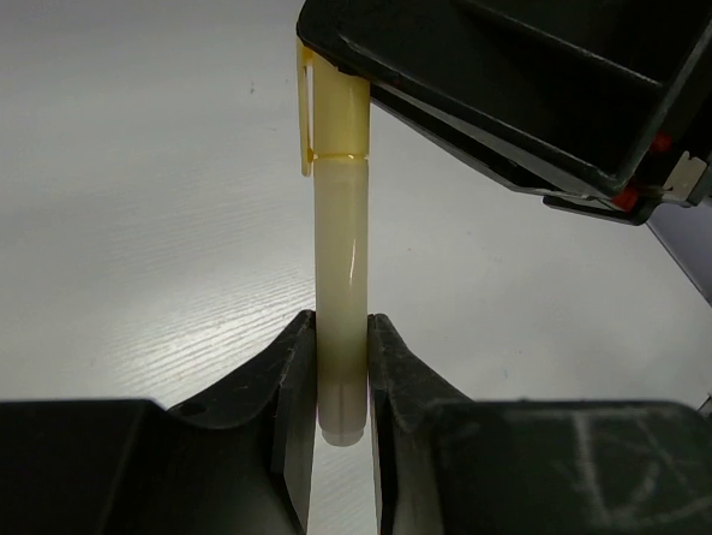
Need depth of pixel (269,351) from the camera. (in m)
0.105 m.
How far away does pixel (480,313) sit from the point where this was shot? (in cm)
45.0 cm.
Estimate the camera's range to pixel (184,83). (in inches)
17.6 in.
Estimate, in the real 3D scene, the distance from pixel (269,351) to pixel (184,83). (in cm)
41.8 cm.
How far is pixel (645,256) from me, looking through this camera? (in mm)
603 mm.
